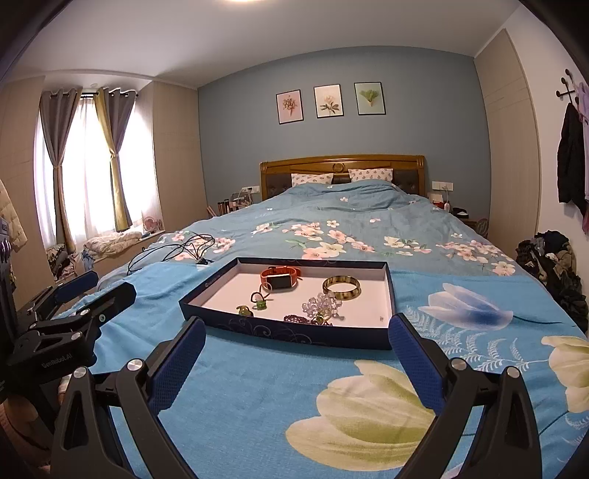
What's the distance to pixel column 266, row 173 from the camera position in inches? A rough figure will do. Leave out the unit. 98
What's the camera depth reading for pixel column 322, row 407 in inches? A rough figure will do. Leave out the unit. 7
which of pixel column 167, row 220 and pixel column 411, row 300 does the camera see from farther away pixel column 167, row 220
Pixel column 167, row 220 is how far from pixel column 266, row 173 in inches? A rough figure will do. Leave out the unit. 51
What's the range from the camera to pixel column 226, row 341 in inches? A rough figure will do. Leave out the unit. 11
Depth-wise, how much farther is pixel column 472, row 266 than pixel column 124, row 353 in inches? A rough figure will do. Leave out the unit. 13
